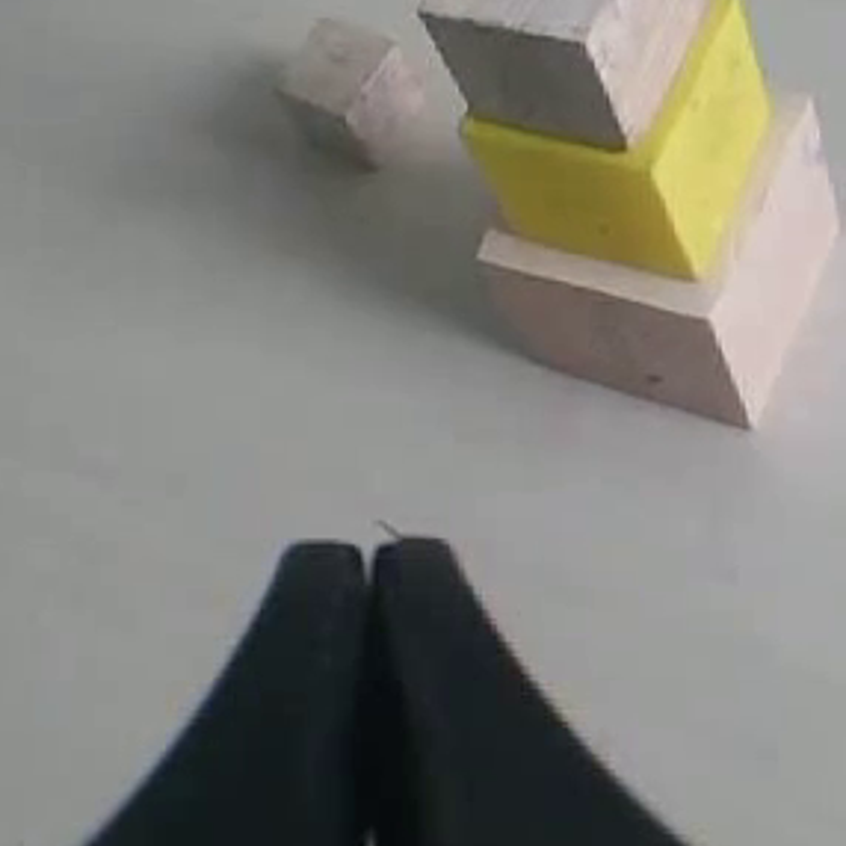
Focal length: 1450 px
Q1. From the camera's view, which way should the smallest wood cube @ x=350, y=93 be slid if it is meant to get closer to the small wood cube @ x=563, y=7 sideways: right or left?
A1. right

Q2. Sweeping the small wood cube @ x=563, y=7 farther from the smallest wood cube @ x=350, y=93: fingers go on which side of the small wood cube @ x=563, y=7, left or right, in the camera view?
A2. left

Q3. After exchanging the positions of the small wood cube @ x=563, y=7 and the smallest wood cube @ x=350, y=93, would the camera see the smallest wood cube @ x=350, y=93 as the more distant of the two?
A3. no

